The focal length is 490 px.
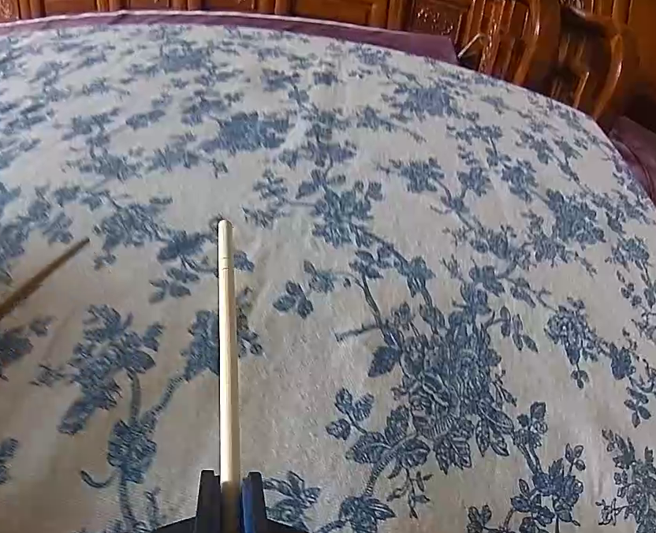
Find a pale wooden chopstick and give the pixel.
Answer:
[227,350]

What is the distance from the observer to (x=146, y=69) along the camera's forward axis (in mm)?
402

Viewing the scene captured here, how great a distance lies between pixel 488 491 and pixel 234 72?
0.382m

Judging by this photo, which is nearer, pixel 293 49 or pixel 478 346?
pixel 478 346

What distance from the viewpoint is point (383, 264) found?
0.770 ft

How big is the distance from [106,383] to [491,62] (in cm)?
86.0

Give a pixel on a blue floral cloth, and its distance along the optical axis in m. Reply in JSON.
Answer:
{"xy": [430, 311], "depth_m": 0.217}

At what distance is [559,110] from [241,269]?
47.0cm

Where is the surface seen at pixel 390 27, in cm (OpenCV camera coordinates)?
(17.3, -58.1, 107.0)

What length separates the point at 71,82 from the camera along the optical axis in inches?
14.80

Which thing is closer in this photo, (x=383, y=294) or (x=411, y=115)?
(x=383, y=294)

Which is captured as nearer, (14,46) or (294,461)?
(294,461)

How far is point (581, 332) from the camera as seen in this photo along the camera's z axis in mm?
227

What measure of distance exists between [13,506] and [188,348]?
0.089m

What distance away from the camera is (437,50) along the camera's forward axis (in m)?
0.954

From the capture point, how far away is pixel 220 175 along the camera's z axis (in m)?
0.273

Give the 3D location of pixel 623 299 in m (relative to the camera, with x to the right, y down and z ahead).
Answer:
(0.183, 0.009, 0.260)

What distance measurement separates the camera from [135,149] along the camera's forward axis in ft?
0.944

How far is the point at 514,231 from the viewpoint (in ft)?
0.926
